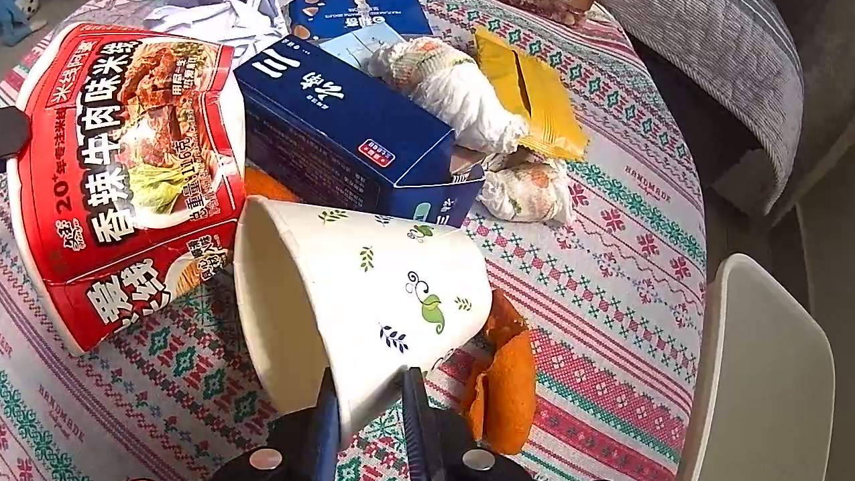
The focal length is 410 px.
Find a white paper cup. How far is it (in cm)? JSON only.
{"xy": [368, 304], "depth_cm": 11.5}
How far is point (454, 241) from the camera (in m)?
0.150
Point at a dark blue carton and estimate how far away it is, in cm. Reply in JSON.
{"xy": [341, 123], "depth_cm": 16.1}
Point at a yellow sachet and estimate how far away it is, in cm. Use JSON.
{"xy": [529, 96], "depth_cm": 19.8}
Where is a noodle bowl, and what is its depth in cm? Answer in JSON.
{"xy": [127, 177], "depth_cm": 12.2}
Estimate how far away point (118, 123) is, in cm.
11.6
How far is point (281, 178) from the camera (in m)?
0.198
